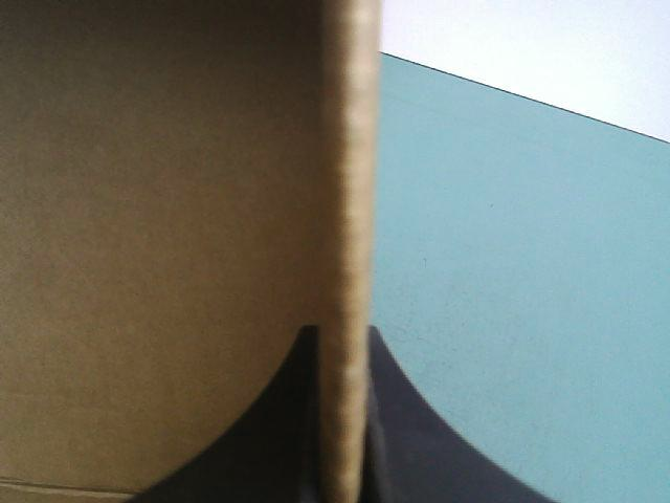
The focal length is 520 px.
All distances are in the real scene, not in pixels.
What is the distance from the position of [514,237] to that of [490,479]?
43.5 cm

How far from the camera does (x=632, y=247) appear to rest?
0.479 metres

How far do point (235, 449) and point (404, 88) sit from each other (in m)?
0.508

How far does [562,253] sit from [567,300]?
0.045 meters

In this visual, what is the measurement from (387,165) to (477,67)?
0.536 ft

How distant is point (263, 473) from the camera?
6.5cm

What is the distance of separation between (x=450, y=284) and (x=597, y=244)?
0.483ft

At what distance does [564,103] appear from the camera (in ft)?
1.796

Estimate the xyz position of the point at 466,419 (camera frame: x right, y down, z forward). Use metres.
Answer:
(0.102, 0.148, 0.400)

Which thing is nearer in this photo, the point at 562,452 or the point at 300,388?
the point at 300,388

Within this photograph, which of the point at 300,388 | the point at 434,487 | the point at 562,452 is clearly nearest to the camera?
the point at 434,487

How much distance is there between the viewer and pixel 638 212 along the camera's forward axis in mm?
497

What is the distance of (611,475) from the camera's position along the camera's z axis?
0.392m

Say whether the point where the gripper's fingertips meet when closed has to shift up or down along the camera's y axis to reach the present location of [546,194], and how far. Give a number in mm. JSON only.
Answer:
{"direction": "up", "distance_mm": 64}

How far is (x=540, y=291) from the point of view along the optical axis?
45.2cm

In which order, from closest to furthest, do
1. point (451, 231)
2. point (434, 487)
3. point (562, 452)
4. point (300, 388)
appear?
1. point (434, 487)
2. point (300, 388)
3. point (562, 452)
4. point (451, 231)

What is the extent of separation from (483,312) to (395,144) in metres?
0.181

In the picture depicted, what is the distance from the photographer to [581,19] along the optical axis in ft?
1.905

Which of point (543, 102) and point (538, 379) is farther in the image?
point (543, 102)

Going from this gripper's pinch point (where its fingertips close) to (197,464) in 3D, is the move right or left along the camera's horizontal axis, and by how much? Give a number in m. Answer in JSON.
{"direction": "left", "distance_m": 0.019}

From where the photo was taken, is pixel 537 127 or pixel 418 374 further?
pixel 537 127

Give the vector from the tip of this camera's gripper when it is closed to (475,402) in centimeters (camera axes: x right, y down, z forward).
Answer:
(10.9, 10.5, 28.4)

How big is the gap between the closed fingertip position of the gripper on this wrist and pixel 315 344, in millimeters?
18

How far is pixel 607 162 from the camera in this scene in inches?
20.49

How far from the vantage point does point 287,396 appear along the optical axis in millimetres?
86

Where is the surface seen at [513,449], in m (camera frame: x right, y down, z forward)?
(0.136, 0.167, 0.394)

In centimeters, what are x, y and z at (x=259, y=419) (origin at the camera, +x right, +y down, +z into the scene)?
(-1.1, 2.9, 8.0)
